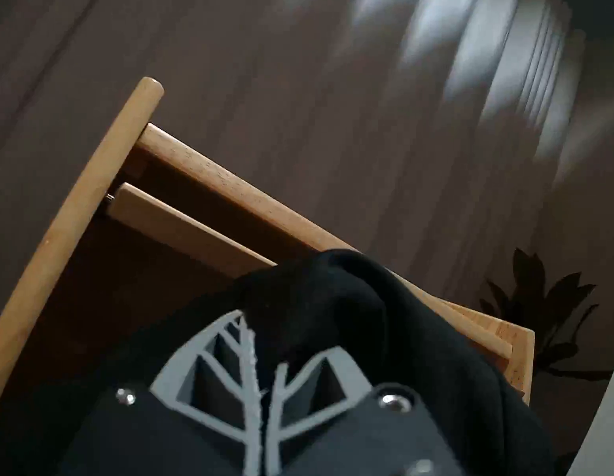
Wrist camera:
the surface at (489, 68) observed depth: 61 in
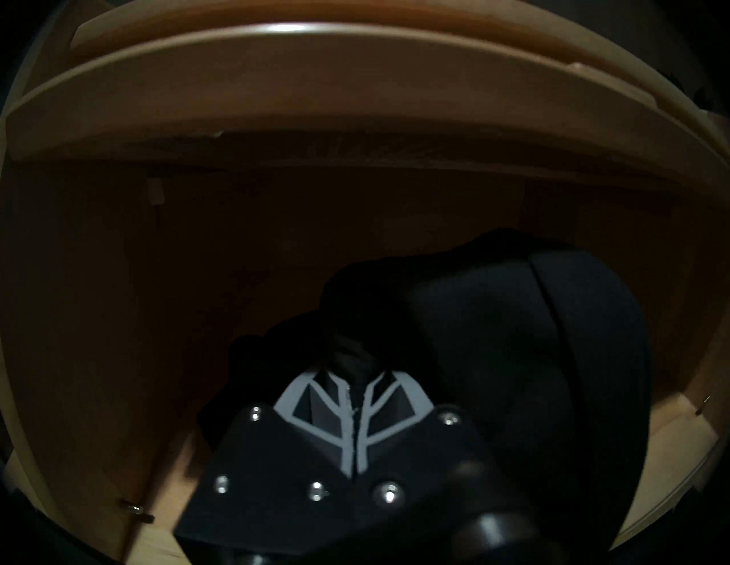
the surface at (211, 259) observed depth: 8 in
